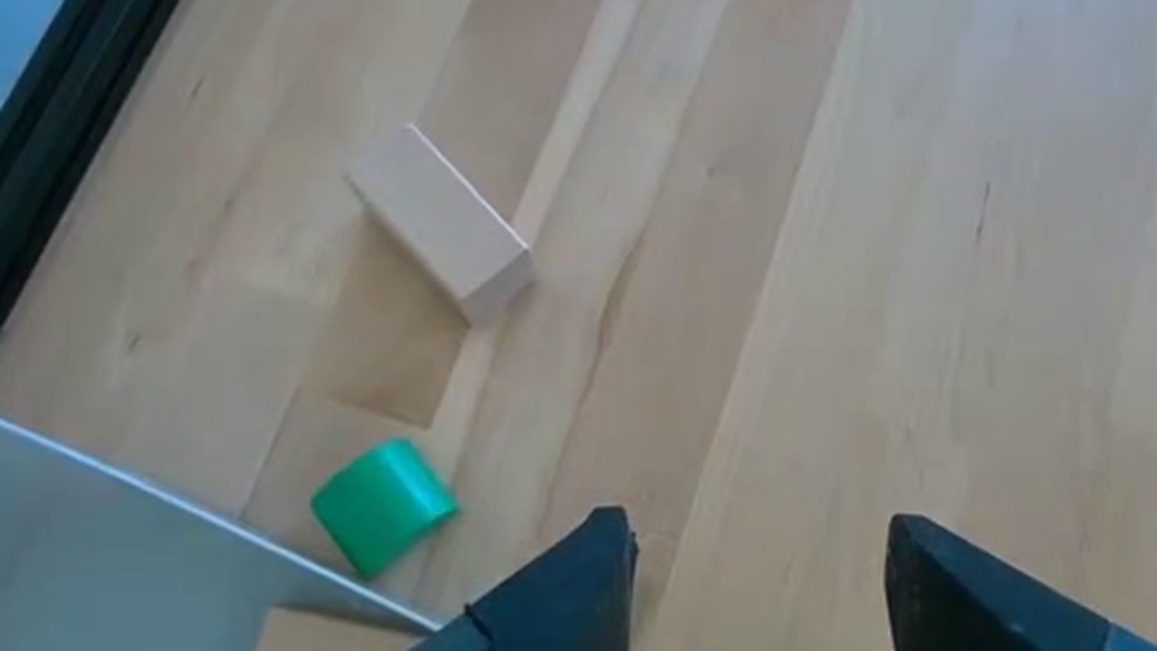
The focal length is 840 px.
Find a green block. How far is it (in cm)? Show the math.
Position in the image: (383, 502)
Opposite edges: (336, 541), (427, 468)
Apparent size = sqrt((427 - 336)^2 + (541 - 468)^2) = 117 px
True size ≈ 3.6 cm
Distance from the camera = focal length * true size / apparent size = 840 * 3.6 / 117 = 25.8 cm
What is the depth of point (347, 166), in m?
0.310
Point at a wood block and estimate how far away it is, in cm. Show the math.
Position in the image: (430, 205)
Opposite edges: (377, 148), (510, 296)
Apparent size = sqrt((510 - 377)^2 + (296 - 148)^2) = 199 px
True size ≈ 6.6 cm
Distance from the camera = focal length * true size / apparent size = 840 * 6.6 / 199 = 27.9 cm
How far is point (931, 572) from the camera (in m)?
0.088
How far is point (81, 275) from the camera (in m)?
0.291
